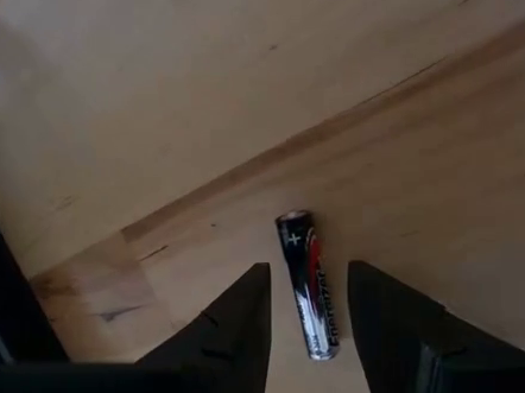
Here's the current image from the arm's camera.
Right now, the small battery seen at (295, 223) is 17 millimeters from the gripper tips.
